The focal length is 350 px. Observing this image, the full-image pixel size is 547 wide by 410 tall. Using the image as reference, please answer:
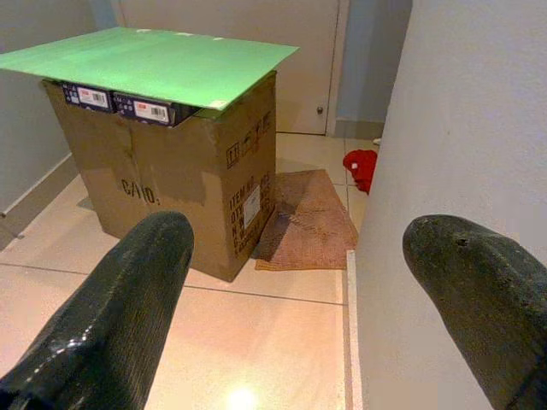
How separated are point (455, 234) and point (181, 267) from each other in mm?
70

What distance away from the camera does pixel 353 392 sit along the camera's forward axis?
68.2 cm

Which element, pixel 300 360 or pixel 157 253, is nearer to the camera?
pixel 157 253

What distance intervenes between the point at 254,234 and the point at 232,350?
332 millimetres

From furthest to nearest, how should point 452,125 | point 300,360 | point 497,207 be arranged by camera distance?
point 300,360 → point 452,125 → point 497,207

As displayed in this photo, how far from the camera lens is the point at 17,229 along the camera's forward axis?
3.777ft

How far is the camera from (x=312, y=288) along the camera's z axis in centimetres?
95.4

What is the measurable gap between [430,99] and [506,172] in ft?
0.733

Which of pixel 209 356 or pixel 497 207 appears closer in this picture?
pixel 497 207

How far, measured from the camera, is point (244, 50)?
34.17 inches

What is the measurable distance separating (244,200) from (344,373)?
473mm

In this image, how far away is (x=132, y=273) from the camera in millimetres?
69

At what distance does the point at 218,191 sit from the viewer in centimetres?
77.6

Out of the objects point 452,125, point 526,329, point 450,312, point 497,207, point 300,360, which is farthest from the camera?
point 300,360

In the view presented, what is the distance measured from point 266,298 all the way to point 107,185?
547 millimetres

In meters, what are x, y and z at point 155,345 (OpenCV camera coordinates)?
(-0.026, 0.032, 0.077)

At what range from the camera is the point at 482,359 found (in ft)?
0.249

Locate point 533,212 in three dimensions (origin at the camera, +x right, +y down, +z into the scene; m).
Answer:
(0.168, 0.008, 0.224)

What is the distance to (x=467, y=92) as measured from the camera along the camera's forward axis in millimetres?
339

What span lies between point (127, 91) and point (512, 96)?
1.966 feet

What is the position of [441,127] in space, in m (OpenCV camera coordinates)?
(0.193, -0.084, 0.400)

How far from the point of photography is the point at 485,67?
1.014 ft

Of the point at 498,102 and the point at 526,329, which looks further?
the point at 498,102
